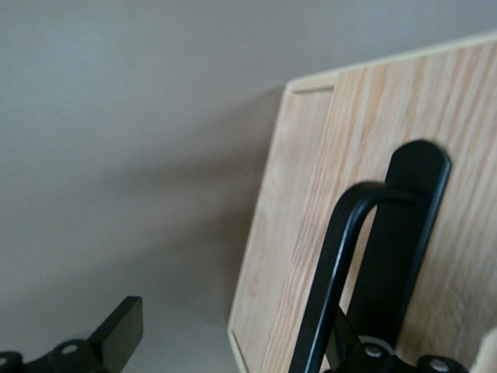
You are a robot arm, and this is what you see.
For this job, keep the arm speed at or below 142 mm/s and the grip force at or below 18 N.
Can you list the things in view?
I can see a light wooden panel, a black handle attached to it, dark gripper parts at the bottom edge and a plain grey surface behind.
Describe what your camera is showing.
A pale wooden panel with a black handle stands out against a plain grey background with a soft shadow, while dark gripper parts show along the bottom edge.
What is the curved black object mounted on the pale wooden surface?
A black handle
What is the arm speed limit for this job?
The arm speed limit is 142 mm/s.
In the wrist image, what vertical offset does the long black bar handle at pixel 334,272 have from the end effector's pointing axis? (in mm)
Up: 28 mm.
